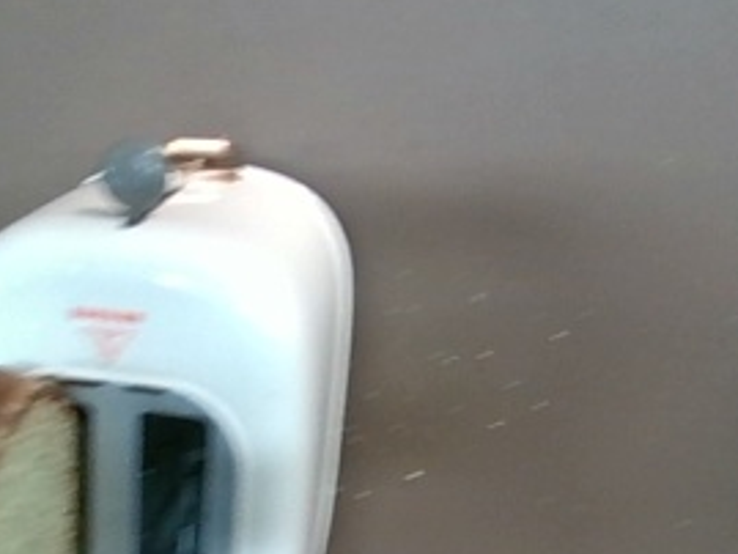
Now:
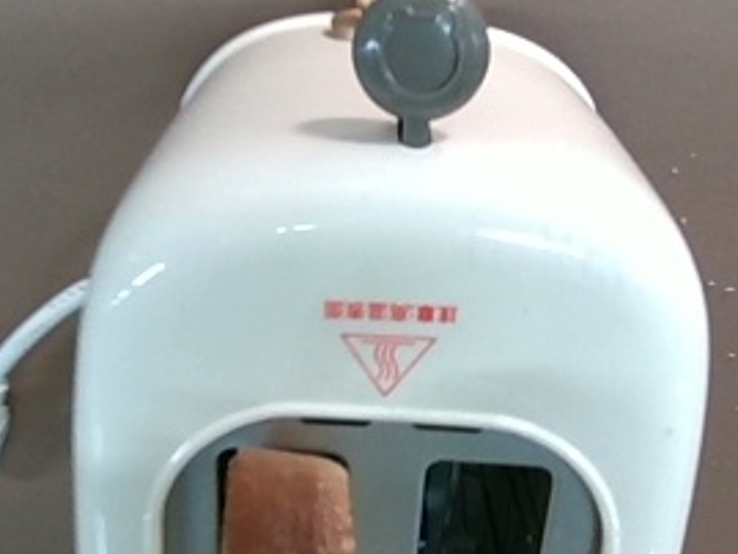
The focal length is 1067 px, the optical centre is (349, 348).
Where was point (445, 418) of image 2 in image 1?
[142, 381]
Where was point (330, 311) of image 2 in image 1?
[75, 313]
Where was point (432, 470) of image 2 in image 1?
[145, 419]
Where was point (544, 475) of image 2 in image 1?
[207, 423]
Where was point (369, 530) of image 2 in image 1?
[107, 453]
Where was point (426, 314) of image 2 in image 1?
[129, 316]
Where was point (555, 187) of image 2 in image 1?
[204, 250]
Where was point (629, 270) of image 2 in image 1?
[241, 296]
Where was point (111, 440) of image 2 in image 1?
out of view
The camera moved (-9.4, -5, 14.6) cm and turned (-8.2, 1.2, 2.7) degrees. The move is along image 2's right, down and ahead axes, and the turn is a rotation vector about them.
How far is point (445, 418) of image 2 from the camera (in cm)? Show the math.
Same point in image 1: (142, 381)
Lens distortion: small
Without the rotation = (142, 381) rotated by (8.2, -1.2, -2.7) degrees = (116, 238)
Parallax in x = 116 − 445 = -329 px
Pixels from centre = 116 − 349 = -233 px
Depth = (focal length × move right − pixels from centre × move ahead) / parallax = (1067 × (-9.4) − (-233) × 14.6) / (-329) = (-10029.8 − (-3401.8)) / (-329) = -6628 / (-329) = 20.1 cm
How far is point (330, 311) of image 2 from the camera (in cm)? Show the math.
Same point in image 1: (75, 313)
Lens distortion: small
Without the rotation = (75, 313) rotated by (8.2, -1.2, -2.7) degrees = (42, 172)
Parallax in x = 42 − 330 = -288 px
Pixels from centre = 42 − 349 = -307 px
Depth = (focal length × move right − pixels from centre × move ahead) / parallax = (1067 × (-9.4) − (-307) × 14.6) / (-288) = (-10029.8 − (-4482.2)) / (-288) = -5547.6 / (-288) = 19.3 cm
